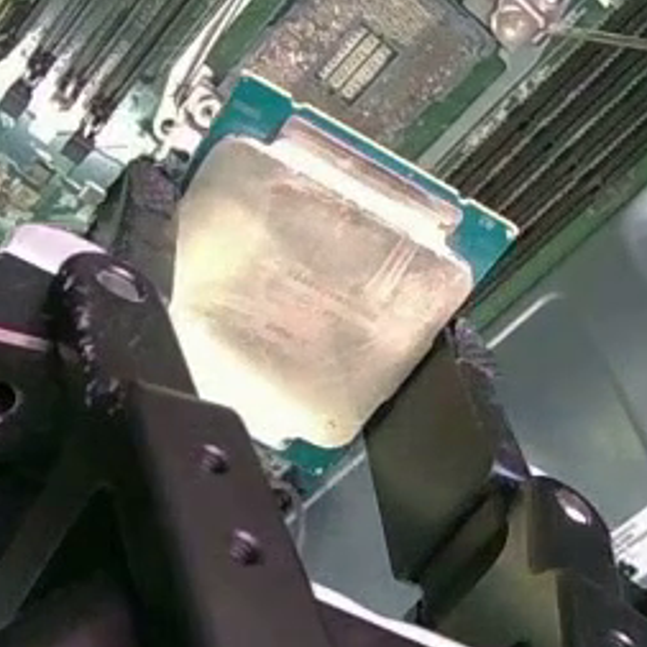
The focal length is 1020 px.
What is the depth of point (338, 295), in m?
0.143
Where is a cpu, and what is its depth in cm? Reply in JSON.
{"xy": [320, 292], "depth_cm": 14.3}
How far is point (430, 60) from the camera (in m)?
0.273
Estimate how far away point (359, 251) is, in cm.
14.0
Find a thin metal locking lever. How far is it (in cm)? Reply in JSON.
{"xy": [645, 44], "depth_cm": 27.1}
